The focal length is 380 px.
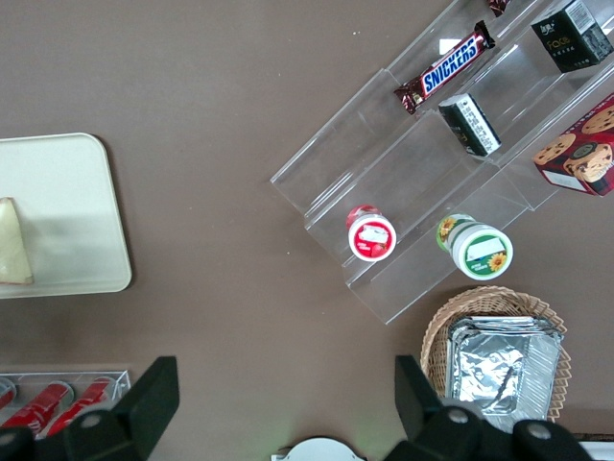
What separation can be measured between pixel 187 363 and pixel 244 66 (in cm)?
50.8

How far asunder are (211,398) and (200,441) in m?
0.103

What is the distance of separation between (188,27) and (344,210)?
34.0cm

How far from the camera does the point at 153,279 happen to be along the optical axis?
63.9 centimetres

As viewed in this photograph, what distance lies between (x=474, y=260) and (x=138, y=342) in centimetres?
57.9

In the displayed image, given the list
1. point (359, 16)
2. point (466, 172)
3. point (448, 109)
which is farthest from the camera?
point (466, 172)

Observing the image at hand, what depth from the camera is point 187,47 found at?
541mm

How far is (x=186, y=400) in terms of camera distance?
70.5 centimetres

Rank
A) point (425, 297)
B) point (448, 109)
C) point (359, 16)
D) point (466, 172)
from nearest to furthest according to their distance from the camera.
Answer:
point (448, 109) < point (359, 16) < point (466, 172) < point (425, 297)

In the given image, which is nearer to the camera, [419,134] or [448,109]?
[448,109]

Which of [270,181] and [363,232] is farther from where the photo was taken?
[270,181]

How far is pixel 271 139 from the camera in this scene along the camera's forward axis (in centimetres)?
57.4

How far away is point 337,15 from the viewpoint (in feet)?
1.727

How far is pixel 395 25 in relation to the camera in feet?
1.734

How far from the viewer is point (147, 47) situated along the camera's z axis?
0.542 metres

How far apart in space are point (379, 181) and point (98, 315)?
52.9cm

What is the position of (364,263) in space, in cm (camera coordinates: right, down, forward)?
(7.6, 5.3, 56.3)

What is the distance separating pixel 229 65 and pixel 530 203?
47.7cm

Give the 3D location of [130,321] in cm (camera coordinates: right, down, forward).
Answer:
(-31.5, 16.2, 66.3)

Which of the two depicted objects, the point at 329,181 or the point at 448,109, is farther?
the point at 329,181

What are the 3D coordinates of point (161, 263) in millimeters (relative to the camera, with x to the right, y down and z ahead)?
(-251, 60, 632)

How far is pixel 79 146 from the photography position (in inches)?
22.79

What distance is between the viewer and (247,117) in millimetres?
565
